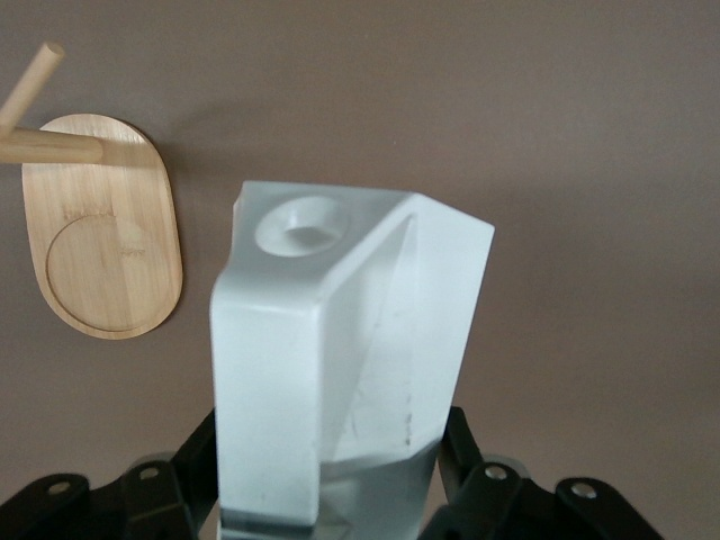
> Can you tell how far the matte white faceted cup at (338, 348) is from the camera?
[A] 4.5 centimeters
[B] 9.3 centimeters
B
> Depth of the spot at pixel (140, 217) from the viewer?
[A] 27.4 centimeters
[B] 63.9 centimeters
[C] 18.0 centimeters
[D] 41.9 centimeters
D
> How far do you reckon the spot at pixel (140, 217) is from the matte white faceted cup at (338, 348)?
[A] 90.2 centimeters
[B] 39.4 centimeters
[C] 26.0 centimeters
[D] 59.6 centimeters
B
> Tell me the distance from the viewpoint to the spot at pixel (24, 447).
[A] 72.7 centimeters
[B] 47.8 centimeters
B
